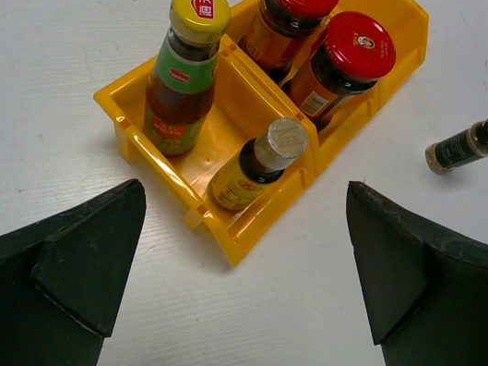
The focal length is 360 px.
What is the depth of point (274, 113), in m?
0.324
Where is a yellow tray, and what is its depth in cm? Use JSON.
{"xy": [117, 103], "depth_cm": 28.8}
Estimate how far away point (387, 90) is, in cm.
41.4
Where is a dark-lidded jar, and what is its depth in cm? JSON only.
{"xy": [474, 142], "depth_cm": 38.8}
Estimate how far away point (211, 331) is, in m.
0.317
